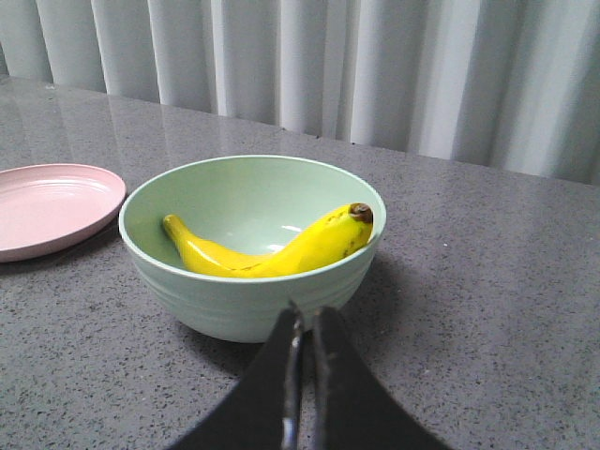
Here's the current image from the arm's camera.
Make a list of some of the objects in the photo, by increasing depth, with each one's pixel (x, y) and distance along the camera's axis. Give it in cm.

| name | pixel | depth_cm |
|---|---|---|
| yellow banana | [345, 230] | 29.5 |
| light green bowl | [250, 203] | 43.3 |
| pink plate | [45, 209] | 51.6 |

